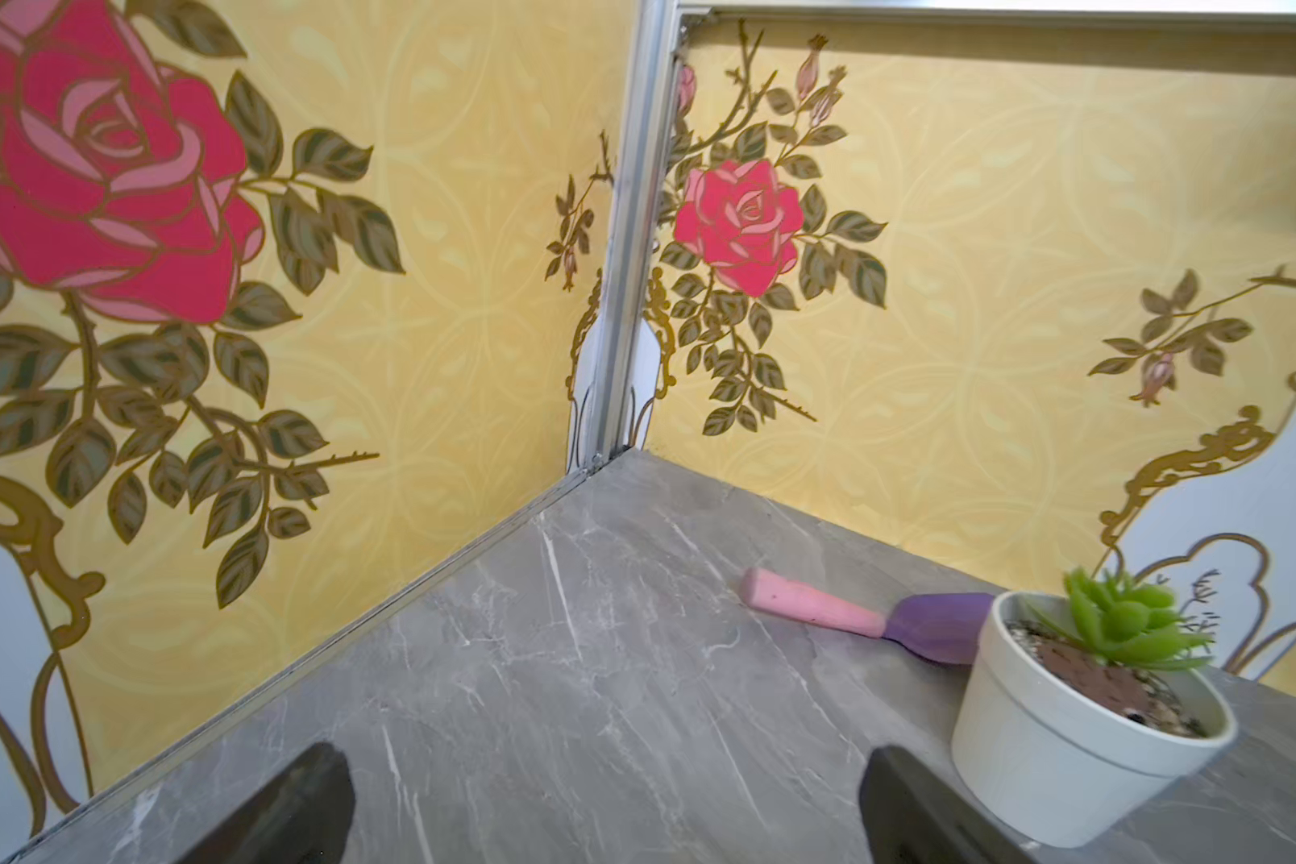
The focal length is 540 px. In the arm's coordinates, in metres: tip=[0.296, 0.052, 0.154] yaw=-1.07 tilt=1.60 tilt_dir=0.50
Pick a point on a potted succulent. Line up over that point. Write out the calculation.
Potted succulent: at (1060, 754)
Spot straight below the gripper: below the picture
Offset right in the picture ≈ 0.226 m
Offset up in the picture ≈ 0.104 m
Picture right, in the arm's axes = (cos(yaw), sin(yaw)) = (cos(-1.07), sin(-1.07)) = (0.480, -0.877)
Picture up, in the arm's axes = (-sin(yaw), cos(yaw)) = (0.877, 0.480)
Move = offset right · picture right + offset up · picture up = 0.226 · (0.480, -0.877) + 0.104 · (0.877, 0.480) = (0.200, -0.148) m
New position = tip + move = (0.296, 0.052) + (0.200, -0.148) = (0.496, -0.096) m
Distance to move = √(0.200² + (-0.148)²) = 0.249 m
Lined up before moving (within 0.02 m)? 0.249 ≥ 0.02, so no
